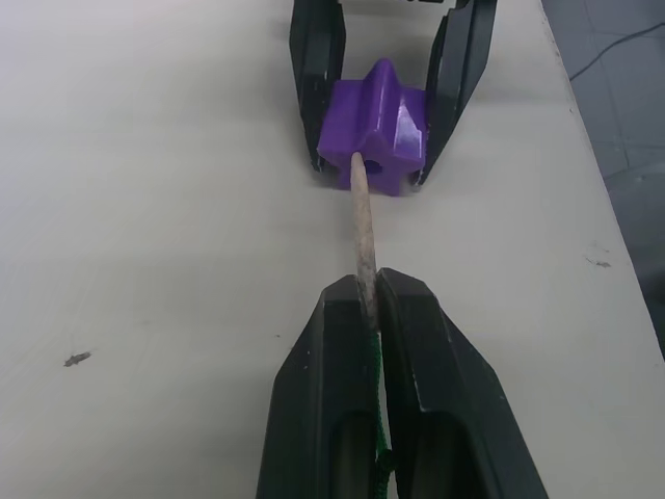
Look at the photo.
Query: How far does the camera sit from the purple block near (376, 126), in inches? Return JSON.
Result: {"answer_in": 4.6}
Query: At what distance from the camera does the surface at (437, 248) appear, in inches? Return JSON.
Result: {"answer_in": 5.3}
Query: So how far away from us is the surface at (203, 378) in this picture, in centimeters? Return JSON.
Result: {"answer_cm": 11.0}
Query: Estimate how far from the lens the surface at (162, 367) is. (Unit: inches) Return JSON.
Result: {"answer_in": 4.4}
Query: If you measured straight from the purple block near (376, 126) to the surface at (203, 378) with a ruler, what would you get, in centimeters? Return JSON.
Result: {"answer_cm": 8.5}
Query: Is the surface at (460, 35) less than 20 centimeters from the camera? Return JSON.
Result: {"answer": true}
